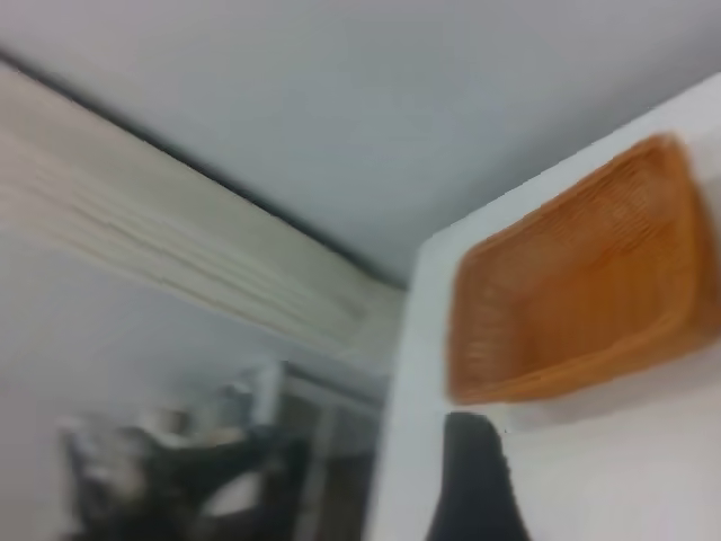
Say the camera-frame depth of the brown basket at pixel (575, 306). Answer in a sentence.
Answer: The camera sees the brown basket at pixel (575, 306) at a depth of 66.2 cm.
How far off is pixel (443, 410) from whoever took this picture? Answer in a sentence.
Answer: From the viewpoint of this photo, pixel (443, 410) is 79.6 cm away.
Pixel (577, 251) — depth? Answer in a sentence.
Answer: The range from the camera to pixel (577, 251) is 67.0 cm.
